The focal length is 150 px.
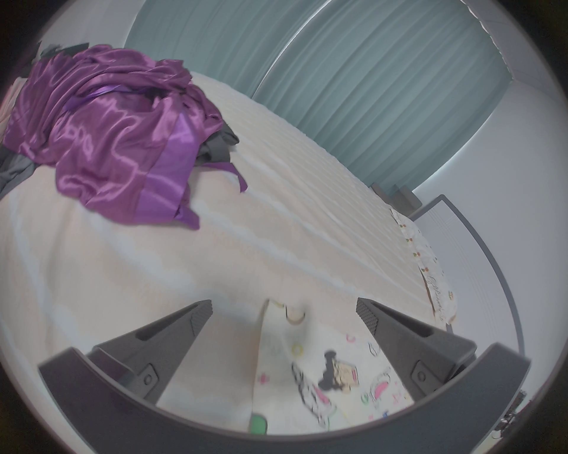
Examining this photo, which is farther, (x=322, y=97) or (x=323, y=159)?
(x=322, y=97)

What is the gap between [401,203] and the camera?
3.990 ft

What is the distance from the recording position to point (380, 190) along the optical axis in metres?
1.29

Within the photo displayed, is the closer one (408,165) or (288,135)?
(288,135)

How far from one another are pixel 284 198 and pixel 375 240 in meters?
0.32

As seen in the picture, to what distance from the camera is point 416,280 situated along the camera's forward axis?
0.47 m

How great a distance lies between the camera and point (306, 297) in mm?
157

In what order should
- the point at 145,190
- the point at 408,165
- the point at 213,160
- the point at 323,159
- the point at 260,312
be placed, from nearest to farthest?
the point at 145,190, the point at 260,312, the point at 213,160, the point at 323,159, the point at 408,165

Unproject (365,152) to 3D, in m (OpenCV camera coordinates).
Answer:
(0.685, -0.622, 1.104)

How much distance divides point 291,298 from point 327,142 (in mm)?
1249

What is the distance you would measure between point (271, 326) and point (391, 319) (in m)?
0.10

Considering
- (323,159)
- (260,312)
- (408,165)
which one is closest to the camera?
(260,312)

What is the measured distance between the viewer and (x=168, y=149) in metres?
0.10

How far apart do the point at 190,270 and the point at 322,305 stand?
14.2cm

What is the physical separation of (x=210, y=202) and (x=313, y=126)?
1.17 metres

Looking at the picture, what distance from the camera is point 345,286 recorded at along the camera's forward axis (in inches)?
8.06

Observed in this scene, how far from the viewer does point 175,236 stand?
116 mm

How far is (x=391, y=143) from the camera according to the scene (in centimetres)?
100.9

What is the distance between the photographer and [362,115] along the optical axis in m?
0.91

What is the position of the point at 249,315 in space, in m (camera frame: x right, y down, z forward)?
(-0.027, 0.073, 0.114)

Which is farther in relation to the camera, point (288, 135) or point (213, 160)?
point (288, 135)

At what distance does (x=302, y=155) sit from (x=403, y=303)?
51.8 centimetres

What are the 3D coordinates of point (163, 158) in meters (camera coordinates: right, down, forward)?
(-0.100, -0.057, 0.102)
